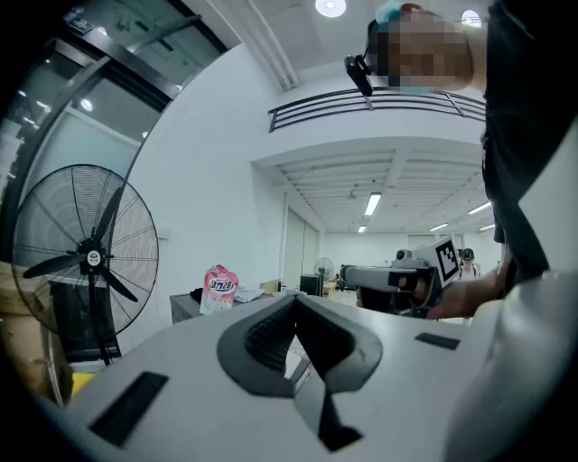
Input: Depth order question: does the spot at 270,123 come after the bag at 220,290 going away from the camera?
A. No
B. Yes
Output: B
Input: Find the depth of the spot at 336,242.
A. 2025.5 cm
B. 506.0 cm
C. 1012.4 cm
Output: B
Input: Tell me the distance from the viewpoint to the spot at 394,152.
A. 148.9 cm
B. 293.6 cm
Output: A
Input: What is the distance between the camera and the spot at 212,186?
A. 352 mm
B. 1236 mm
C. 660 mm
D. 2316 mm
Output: B
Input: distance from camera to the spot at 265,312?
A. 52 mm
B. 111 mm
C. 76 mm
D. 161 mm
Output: C
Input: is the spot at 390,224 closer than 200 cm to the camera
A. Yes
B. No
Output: B
